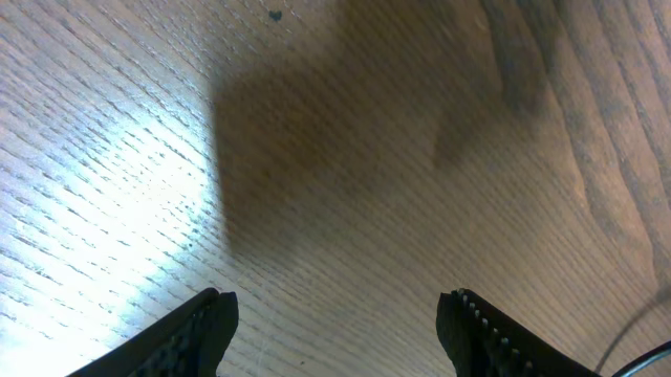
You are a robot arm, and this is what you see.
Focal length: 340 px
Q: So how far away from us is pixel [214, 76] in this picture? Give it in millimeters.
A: 106
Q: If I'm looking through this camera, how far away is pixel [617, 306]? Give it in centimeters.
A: 18.5
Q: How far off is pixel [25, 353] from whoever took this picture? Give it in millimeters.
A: 124
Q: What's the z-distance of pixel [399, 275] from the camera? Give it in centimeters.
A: 14.7
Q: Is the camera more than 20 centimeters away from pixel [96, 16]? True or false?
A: False.
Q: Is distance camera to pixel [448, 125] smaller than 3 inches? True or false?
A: False.
